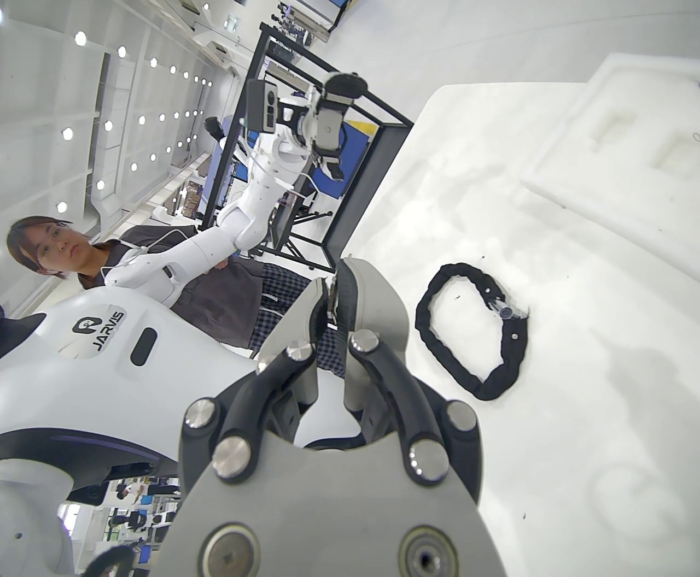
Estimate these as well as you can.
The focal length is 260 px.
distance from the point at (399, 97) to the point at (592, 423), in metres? 2.61
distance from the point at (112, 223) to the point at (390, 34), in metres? 5.83
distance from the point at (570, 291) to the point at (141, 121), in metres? 7.03
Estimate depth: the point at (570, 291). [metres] 0.32
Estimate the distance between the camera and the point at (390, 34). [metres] 2.72
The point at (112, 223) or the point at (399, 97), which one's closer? point at (399, 97)
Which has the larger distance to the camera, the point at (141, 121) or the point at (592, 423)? point at (141, 121)
